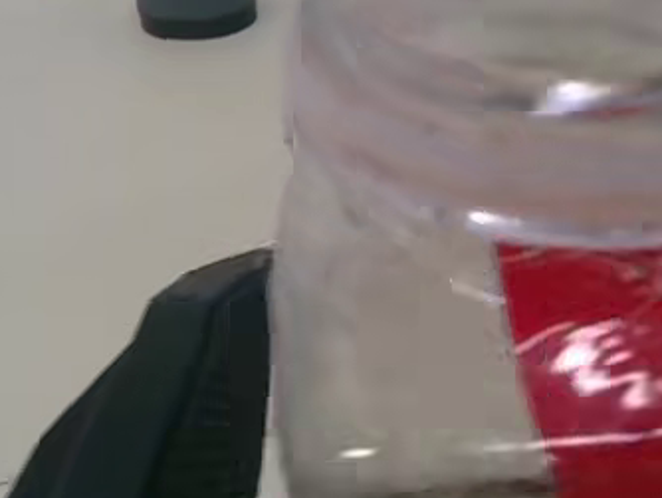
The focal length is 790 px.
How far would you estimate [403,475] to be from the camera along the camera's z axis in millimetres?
75

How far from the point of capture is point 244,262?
0.298 ft

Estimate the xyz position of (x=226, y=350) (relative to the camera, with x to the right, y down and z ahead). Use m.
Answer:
(-0.010, 0.010, 0.079)

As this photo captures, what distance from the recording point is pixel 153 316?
0.079 m

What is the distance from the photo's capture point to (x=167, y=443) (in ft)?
0.227

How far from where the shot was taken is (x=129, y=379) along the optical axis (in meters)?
0.073

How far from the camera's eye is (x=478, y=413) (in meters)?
0.075

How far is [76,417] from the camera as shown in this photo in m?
0.069

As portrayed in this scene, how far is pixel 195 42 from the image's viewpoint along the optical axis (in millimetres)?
422

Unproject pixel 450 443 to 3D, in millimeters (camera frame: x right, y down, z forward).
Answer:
(12, 18, 75)

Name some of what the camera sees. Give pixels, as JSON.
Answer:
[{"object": "red label strip", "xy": [611, 465]}]
